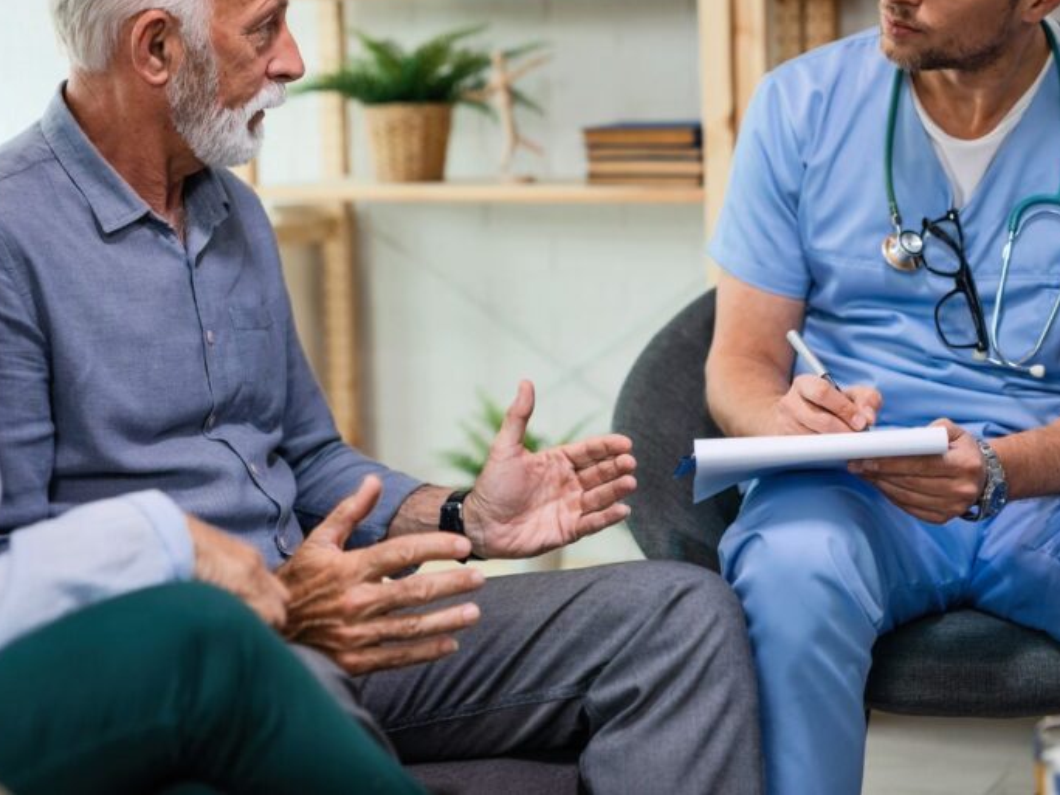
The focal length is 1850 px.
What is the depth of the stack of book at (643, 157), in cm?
331.8
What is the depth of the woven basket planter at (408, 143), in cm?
349.0
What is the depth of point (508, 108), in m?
3.53
